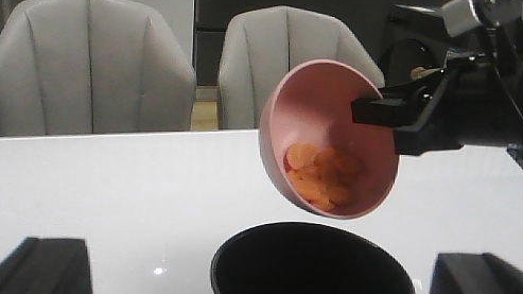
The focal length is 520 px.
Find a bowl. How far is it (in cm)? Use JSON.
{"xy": [307, 110], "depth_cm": 47.0}
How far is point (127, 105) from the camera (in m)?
1.32
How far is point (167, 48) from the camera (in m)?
1.28
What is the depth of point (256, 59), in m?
1.38
